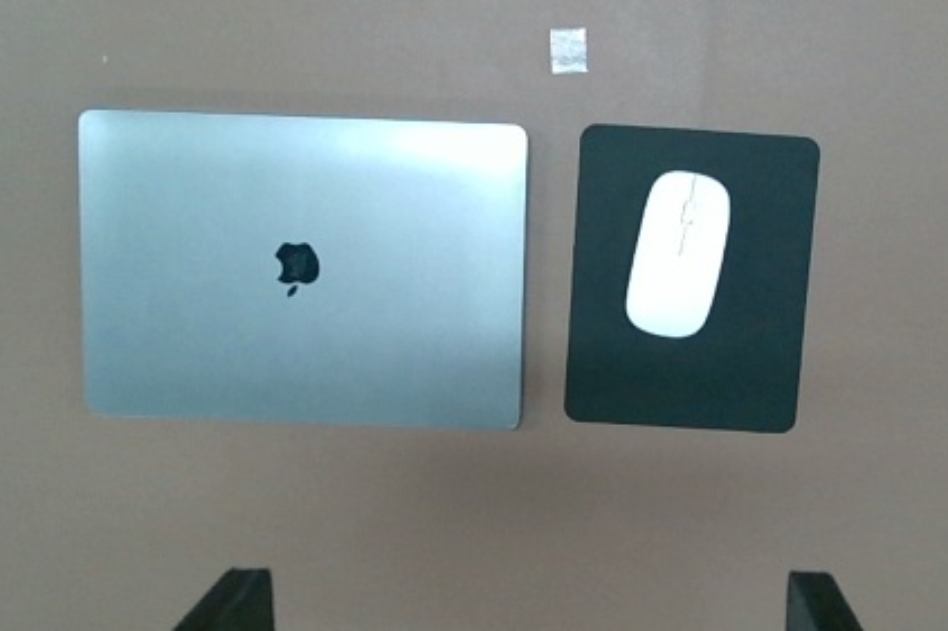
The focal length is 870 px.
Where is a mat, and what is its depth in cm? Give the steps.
Position in the image: (760, 367)
Opposite edges: (682, 426), (701, 131)
Apparent size = √((701 − 682)² + (426 − 131)²) = 296 px
Real size ≈ 20.7 cm
Depth = focal length × real size ÷ apparent size = 870 × 20.7 ÷ 296 = 60.8 cm
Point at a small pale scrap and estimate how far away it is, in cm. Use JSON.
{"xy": [573, 50], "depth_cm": 58.8}
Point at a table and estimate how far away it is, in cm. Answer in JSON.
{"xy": [533, 616], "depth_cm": 63.4}
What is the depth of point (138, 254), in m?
0.596
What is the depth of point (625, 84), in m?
0.591
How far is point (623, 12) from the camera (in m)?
0.585
